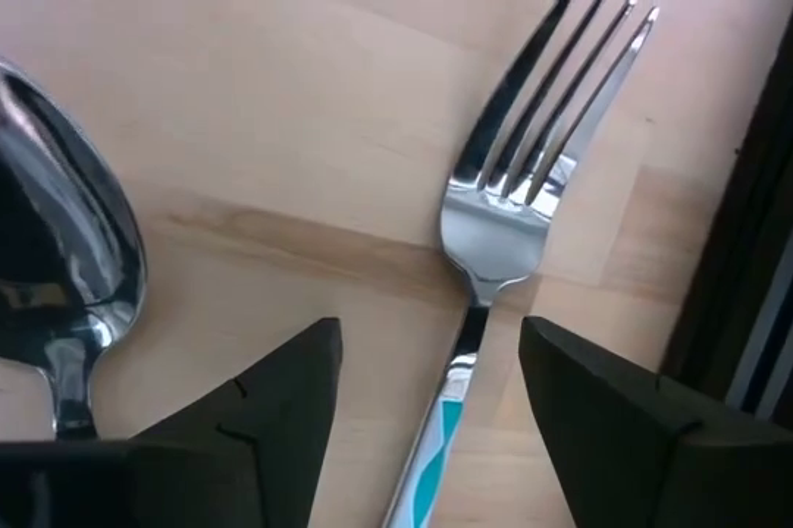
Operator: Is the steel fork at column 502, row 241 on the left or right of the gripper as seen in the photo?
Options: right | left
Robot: right
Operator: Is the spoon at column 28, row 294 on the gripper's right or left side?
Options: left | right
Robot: left
